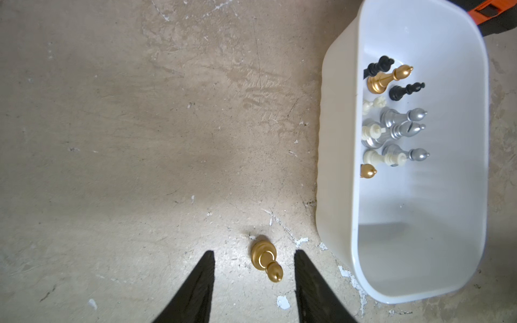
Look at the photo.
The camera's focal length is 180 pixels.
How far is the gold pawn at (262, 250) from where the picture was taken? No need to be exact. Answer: Around 17 cm
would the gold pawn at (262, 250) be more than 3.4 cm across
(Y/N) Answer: N
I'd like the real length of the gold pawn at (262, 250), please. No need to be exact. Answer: Around 4 cm
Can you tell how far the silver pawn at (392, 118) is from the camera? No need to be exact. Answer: Around 21 cm
